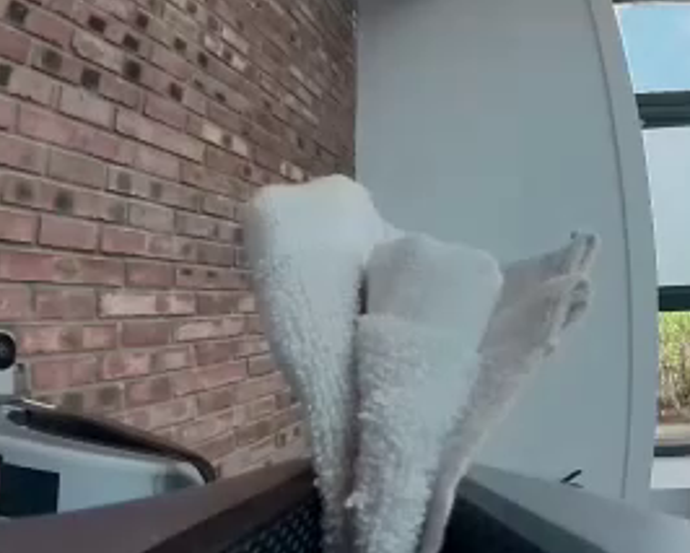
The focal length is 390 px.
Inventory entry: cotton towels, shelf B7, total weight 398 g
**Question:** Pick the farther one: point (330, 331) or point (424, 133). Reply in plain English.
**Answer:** Farther: point (424, 133)

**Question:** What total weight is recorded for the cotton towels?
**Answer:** The recorded total weight is 398 g.

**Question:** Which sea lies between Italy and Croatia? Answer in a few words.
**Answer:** The Adriatic Sea

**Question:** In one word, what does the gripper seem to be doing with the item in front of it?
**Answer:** Holding

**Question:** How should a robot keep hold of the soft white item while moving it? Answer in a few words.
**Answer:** Pinch several layers firmly

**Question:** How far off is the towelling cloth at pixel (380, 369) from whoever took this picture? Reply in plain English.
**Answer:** 79 mm.

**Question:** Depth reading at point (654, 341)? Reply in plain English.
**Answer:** The depth is 1094 mm.

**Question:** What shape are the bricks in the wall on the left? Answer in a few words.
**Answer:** Rectangular blocks

